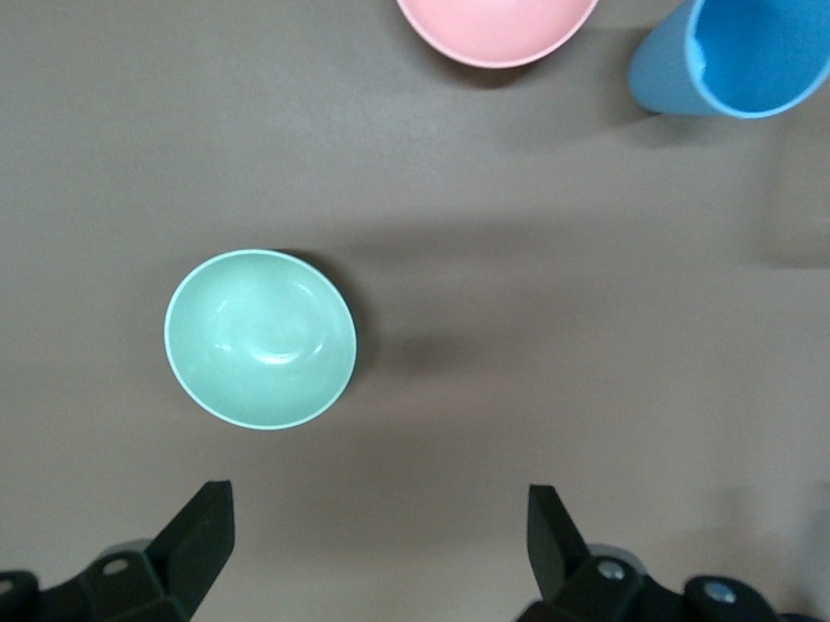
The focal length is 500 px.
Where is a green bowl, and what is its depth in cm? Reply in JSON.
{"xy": [261, 340], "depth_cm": 40.1}
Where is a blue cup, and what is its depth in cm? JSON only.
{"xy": [745, 58], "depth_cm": 32.1}
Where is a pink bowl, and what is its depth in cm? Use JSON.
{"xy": [483, 33], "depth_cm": 33.8}
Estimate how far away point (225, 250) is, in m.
0.391
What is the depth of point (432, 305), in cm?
40.6
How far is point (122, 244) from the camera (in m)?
0.386
